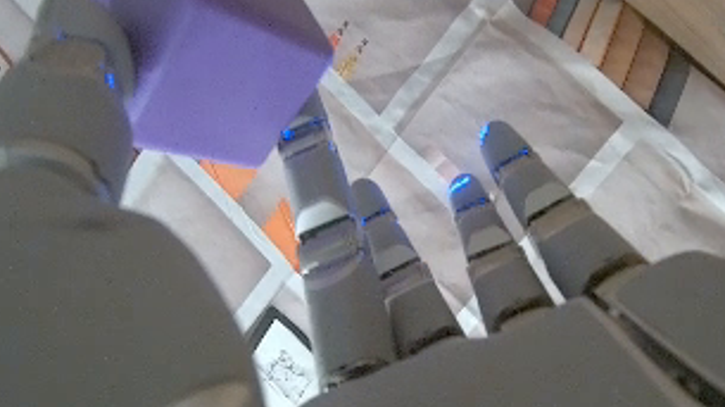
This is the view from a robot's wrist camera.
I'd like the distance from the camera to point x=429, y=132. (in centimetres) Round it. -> The depth is 48 centimetres.
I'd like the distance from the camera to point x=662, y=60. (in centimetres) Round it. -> The depth is 41 centimetres.
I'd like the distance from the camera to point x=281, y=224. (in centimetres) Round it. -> The depth is 54 centimetres.
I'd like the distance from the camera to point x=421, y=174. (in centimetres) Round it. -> The depth is 48 centimetres.
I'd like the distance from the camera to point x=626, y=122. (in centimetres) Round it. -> The depth is 42 centimetres.
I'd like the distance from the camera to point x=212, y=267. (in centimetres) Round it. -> The depth is 57 centimetres.
